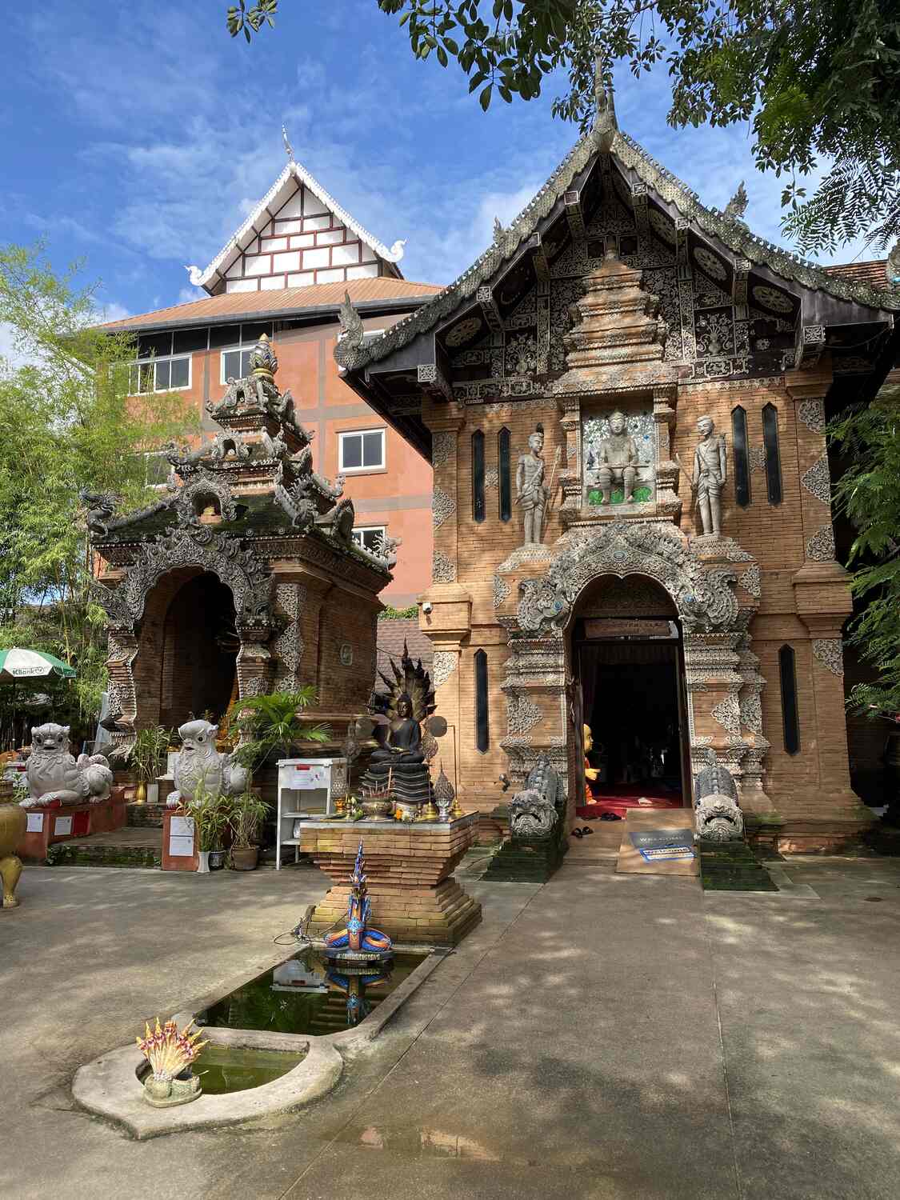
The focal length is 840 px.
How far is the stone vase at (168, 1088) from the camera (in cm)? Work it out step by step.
Edges: (142, 1092), (202, 1089)
True size ≈ 27.4 cm
Size in the image = √((202 − 142)² + (1092 − 1089)²) = 60 px
Depth = focal length × true size ÷ size in the image = 840 × 27.4 ÷ 60 = 383.6 cm
